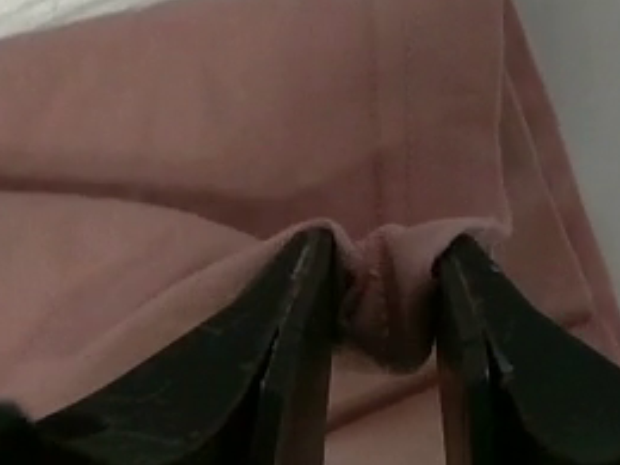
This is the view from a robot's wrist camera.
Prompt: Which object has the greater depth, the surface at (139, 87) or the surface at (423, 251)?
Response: Measured from the camera, the farther of the surface at (139, 87) and the surface at (423, 251) is the surface at (139, 87).

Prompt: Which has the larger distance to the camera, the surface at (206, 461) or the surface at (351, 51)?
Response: For the surface at (206, 461) versus the surface at (351, 51), the deeper object is the surface at (351, 51).

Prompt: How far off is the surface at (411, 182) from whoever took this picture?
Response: From the lens, the surface at (411, 182) is about 19.9 cm away.

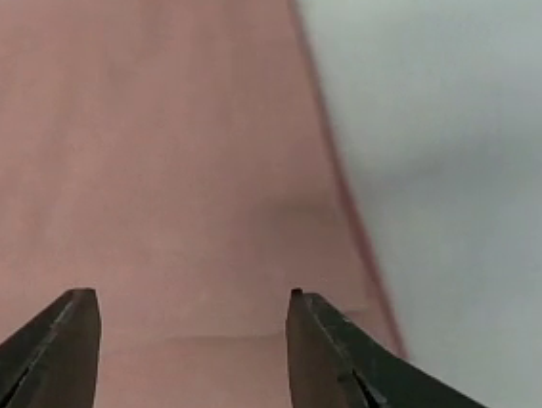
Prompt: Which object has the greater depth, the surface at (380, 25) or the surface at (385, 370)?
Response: Measured from the camera, the farther of the surface at (380, 25) and the surface at (385, 370) is the surface at (380, 25).

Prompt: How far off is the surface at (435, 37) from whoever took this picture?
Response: From the lens, the surface at (435, 37) is about 22.7 cm away.

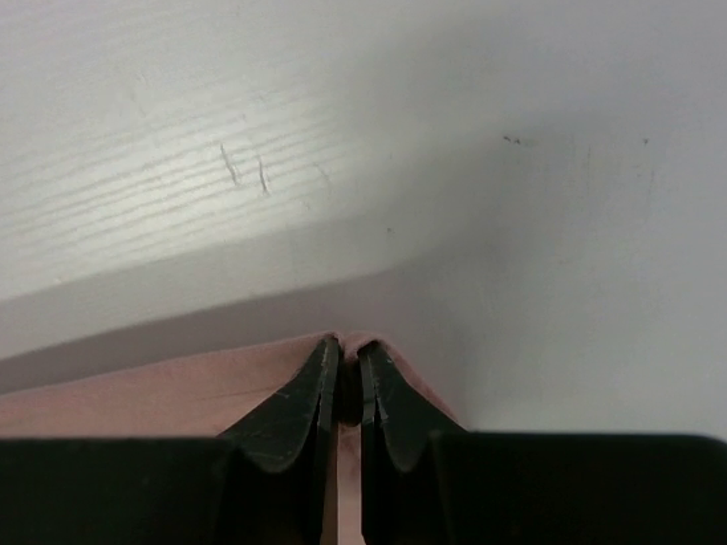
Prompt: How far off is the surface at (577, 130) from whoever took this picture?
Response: From the lens, the surface at (577, 130) is about 18.4 cm away.

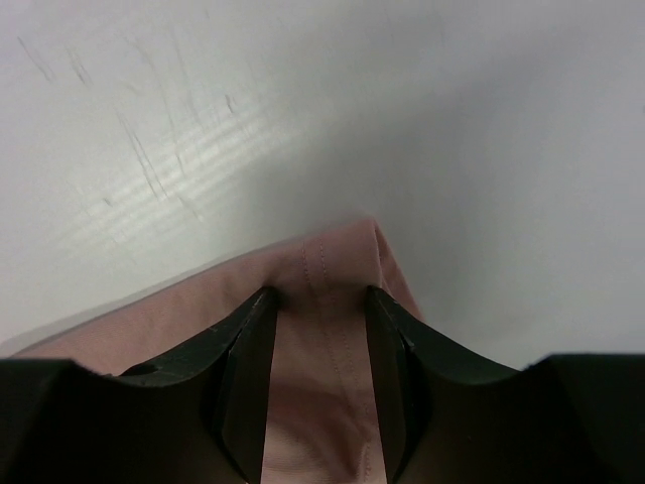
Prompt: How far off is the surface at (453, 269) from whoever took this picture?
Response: From the lens, the surface at (453, 269) is about 15.2 cm away.

